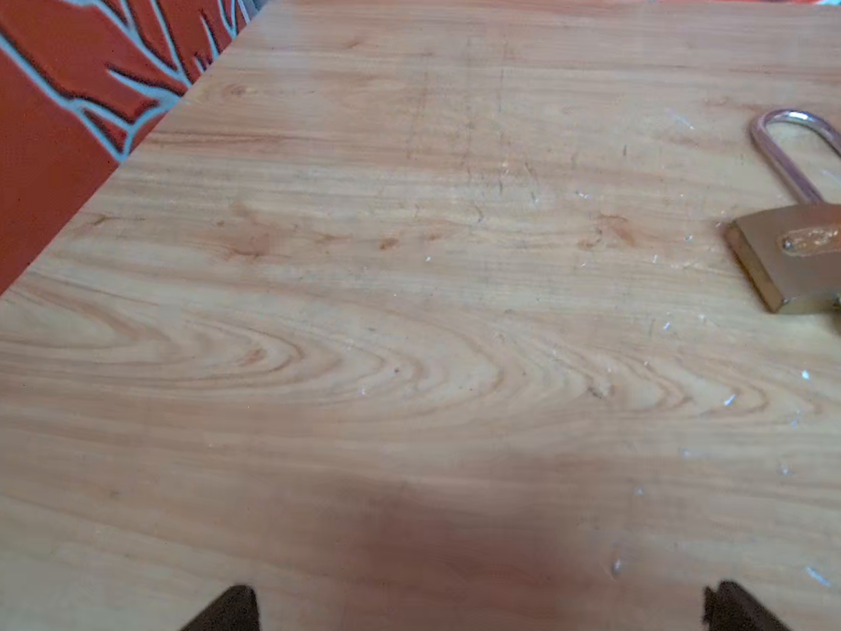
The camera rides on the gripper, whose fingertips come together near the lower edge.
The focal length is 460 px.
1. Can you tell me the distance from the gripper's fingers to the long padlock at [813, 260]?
Estimated at 0.192 meters.
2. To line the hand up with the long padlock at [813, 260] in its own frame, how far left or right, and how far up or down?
You'd move 0.143 meters to the right and 0.030 meters up.
